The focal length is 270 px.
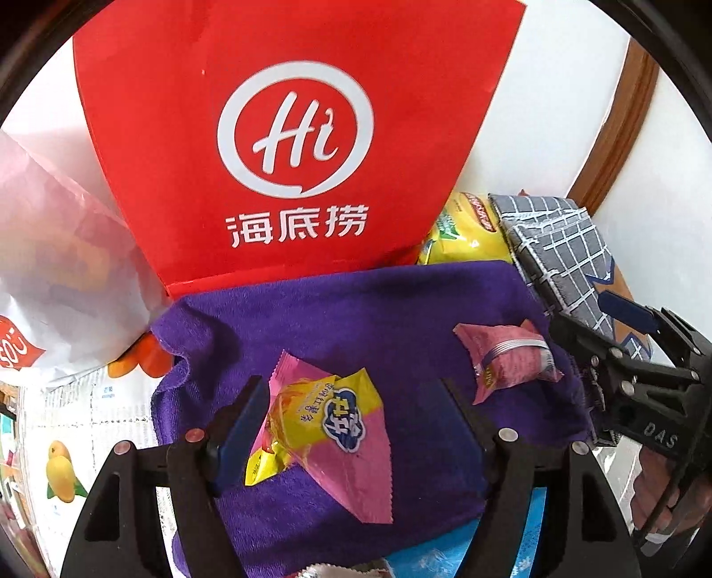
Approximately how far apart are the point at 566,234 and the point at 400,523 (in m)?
0.417

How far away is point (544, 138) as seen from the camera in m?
0.283

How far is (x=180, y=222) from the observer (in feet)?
0.460

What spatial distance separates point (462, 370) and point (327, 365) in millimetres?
117

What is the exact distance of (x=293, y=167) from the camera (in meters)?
0.137

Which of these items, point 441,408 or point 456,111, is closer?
point 441,408

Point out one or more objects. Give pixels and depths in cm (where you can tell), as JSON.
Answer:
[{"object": "purple towel", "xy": [356, 311], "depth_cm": 23.7}, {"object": "white plastic bag", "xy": [58, 258]}]

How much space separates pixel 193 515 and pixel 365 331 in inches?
7.78

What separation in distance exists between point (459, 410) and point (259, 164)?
0.494 ft

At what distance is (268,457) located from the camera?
12.4 centimetres

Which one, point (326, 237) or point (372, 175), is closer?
point (372, 175)

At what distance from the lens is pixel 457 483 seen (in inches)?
6.52

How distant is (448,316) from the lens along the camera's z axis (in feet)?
0.814

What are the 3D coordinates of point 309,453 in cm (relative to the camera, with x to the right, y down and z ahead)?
(-2.0, 7.0, 11.9)

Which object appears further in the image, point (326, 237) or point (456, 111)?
point (326, 237)

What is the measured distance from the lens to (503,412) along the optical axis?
20.2 centimetres

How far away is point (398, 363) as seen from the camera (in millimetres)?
221

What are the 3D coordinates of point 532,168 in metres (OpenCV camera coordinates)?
(0.301, -0.233, 0.335)
